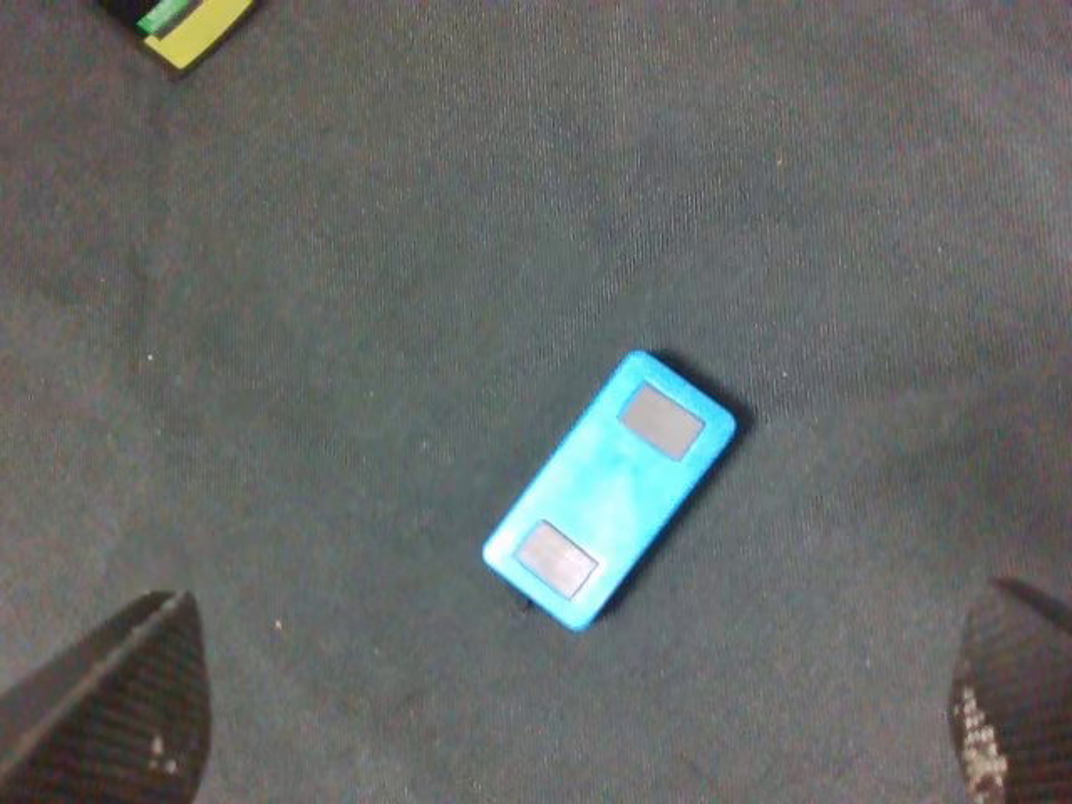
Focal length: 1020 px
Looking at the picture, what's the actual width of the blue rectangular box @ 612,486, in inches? Best guess: 2.2 in.
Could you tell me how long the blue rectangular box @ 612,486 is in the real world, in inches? It's about 4.4 in long.
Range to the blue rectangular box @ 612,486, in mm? That's 414 mm.
